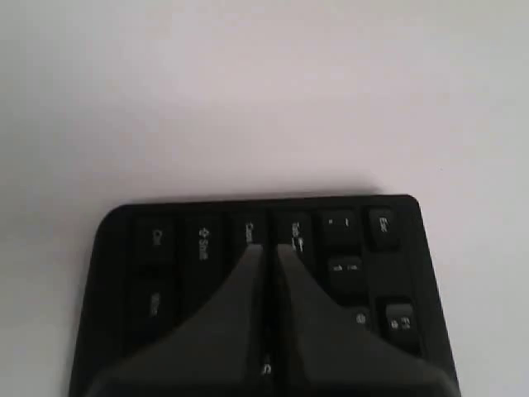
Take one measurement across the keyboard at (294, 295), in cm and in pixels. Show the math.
Real size ≈ 14.0 cm
Edge pixels: (85, 296), (438, 295)
Size in the image = √((438 − 85)² + (296 − 295)²) = 353 px
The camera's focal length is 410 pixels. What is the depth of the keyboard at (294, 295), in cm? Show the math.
Distance = focal length × real size ÷ size in the image = 410 × 14.0 ÷ 353 = 16.3 cm
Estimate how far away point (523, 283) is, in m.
0.195
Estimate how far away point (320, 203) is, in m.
0.178
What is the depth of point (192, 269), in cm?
16.0
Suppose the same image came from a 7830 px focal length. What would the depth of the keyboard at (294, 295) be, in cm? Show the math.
Distance = focal length × real size ÷ size in the image = 7830 × 14.0 ÷ 353 = 310.5 cm
